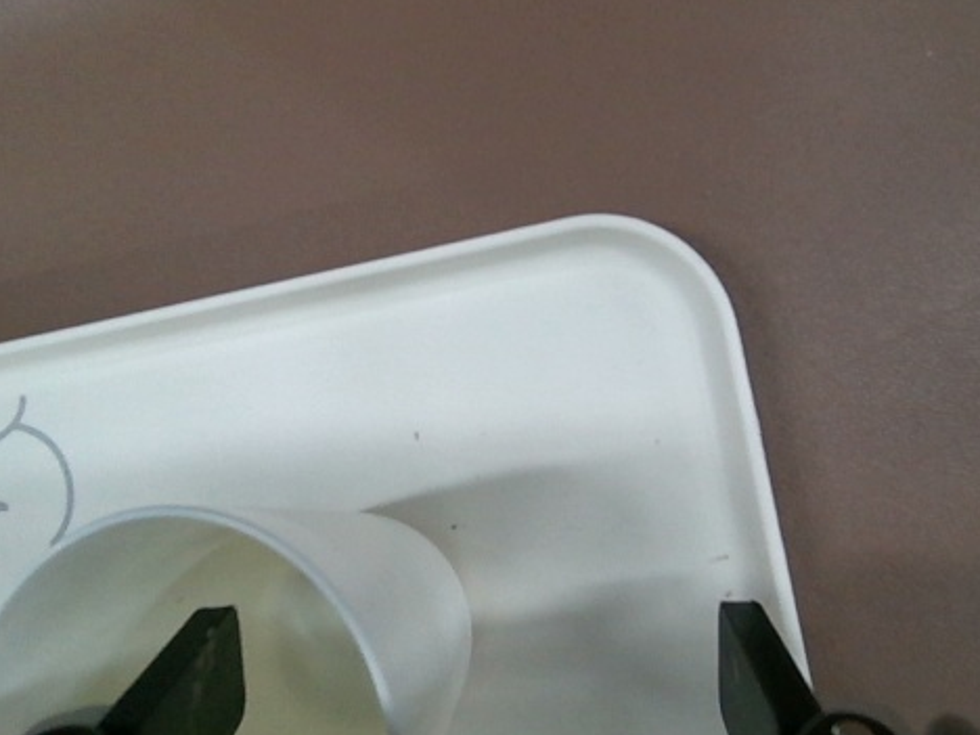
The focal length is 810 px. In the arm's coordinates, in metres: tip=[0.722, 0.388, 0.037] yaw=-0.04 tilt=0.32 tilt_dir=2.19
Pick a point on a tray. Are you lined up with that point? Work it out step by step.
Tray: pixel (549, 340)
Spot straight below the gripper: (479, 616)
Error right in the picture ≈ 0.010 m
Error up in the picture ≈ 0.060 m
Picture right, in the arm's axes = (cos(yaw), sin(yaw)) = (cos(-0.04), sin(-0.04)) = (0.999, -0.040)
Picture up, in the arm's axes = (-sin(yaw), cos(yaw)) = (0.040, 0.999)
Move = error right · picture right + error up · picture up = 0.010 · (0.999, -0.040) + 0.060 · (0.040, 0.999) = (0.012, 0.060) m
Goal = tip + move = (0.722, 0.388) + (0.012, 0.060) = (0.734, 0.448) m
Distance to move = √(0.012² + 0.060²) = 0.061 m
Lined up (within 0.02 m)? 0.061 ≥ 0.02, so no
